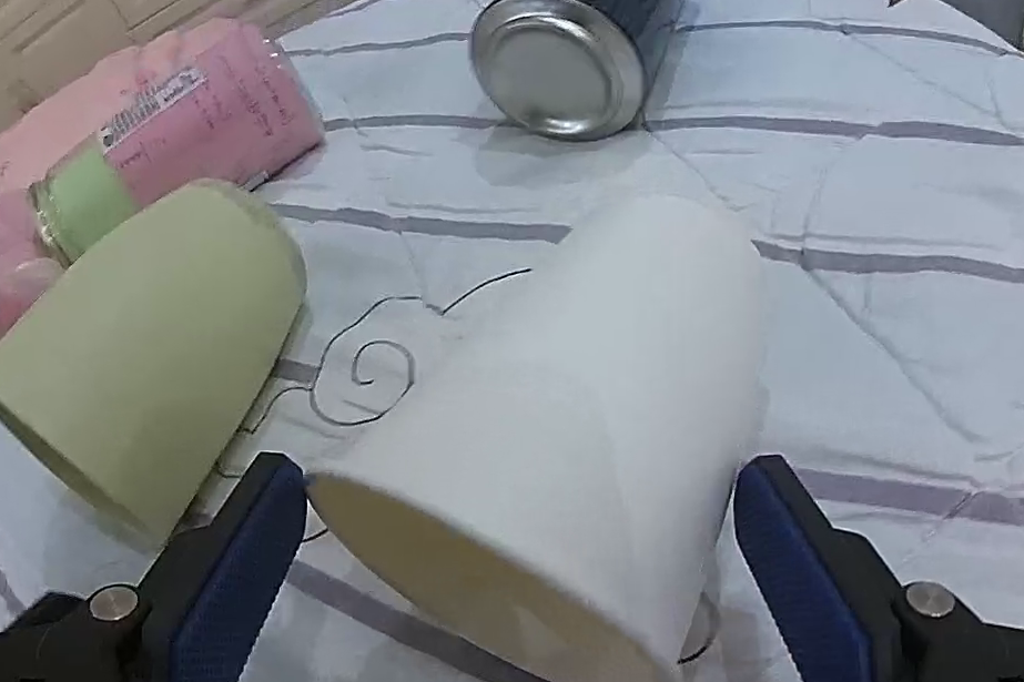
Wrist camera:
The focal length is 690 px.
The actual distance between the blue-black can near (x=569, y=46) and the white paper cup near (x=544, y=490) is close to 16.3 cm.
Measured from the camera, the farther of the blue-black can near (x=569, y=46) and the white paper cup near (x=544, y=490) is the blue-black can.
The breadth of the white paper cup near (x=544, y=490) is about 5.6 cm.
